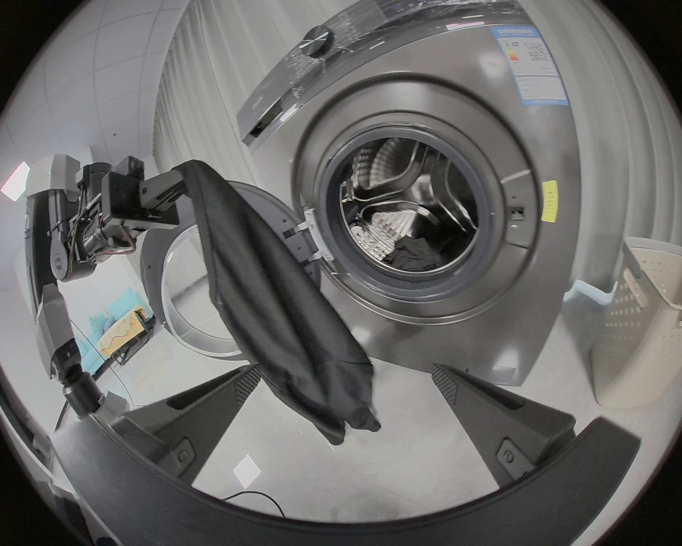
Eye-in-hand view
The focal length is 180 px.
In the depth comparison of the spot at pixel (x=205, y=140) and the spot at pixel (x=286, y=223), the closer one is the spot at pixel (x=286, y=223).
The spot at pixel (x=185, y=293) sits 13.2 inches from the camera.
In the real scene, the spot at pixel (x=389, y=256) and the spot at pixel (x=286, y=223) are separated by 12.3 inches, point to point.
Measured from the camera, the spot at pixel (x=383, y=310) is 17.7 inches away.
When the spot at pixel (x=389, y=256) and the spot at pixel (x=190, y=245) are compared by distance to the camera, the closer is the spot at pixel (x=190, y=245).
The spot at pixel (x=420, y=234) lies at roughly 22.5 inches from the camera.
